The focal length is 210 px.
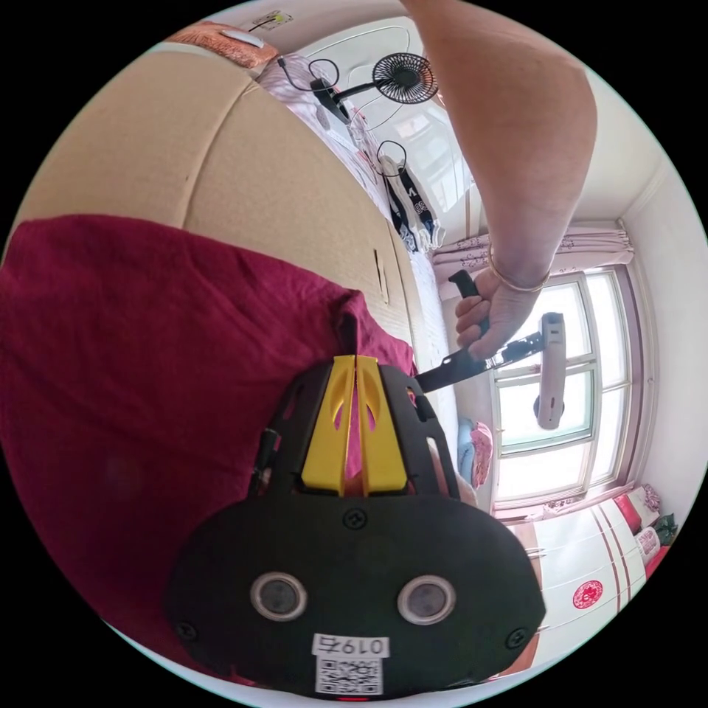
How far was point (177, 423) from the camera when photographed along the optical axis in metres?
0.10

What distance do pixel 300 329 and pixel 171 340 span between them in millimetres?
134

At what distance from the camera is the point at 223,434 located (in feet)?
0.43

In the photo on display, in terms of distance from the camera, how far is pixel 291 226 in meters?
0.24

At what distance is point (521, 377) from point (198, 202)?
12.603ft

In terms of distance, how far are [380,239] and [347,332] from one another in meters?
0.49

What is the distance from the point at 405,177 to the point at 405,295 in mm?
858

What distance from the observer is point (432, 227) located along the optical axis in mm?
1029

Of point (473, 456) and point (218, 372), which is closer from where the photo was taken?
point (218, 372)

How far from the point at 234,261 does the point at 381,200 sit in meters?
1.00

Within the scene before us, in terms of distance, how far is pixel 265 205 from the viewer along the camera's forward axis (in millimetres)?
199

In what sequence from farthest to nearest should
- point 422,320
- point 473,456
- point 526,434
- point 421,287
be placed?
1. point 526,434
2. point 473,456
3. point 421,287
4. point 422,320

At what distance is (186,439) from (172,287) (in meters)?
0.10

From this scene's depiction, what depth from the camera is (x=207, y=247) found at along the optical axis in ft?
0.40

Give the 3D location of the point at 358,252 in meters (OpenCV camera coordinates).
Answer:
(0.012, -0.236, 0.427)

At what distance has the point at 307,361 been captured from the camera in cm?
22.4

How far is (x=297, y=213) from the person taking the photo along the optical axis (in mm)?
253

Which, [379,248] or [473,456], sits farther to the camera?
[473,456]

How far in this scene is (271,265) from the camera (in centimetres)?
18.0

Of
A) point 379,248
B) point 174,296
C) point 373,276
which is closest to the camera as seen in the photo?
point 174,296

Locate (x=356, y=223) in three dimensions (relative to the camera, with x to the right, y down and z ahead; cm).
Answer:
(0.9, -33.2, 44.9)

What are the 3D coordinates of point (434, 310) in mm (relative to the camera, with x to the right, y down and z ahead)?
(804, -480, 1916)

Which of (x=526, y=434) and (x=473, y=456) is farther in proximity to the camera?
(x=526, y=434)
